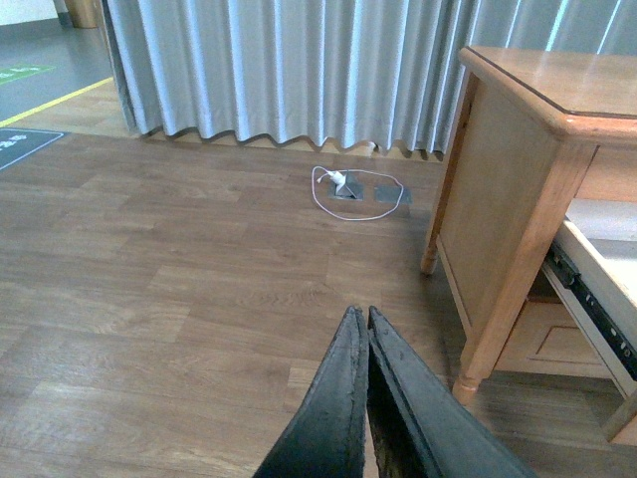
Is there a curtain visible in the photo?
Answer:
Yes, there is.
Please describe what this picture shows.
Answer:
The picture shows a room with a wood-look floor, a wooden piece of furniture with an open drawer on the right, a pale curtain at the back, a cable on the floor, and dark gripper fingers at the bottom edge.
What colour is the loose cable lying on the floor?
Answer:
The loose cable is white.
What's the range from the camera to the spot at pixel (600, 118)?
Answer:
37.9 cm.
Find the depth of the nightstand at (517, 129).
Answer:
50.1 cm.
